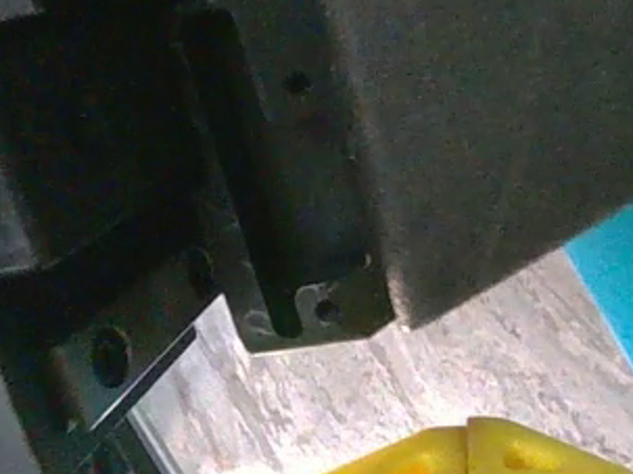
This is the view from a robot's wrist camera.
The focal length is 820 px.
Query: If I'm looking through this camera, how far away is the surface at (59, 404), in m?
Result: Approx. 0.083m.
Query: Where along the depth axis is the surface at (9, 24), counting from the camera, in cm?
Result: Approx. 7.1cm.
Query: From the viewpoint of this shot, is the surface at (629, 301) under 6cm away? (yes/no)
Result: No.
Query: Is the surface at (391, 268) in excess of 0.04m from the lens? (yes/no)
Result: Yes.
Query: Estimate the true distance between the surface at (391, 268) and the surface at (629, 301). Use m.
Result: Approx. 0.071m.
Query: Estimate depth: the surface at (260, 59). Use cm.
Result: Approx. 8.7cm.
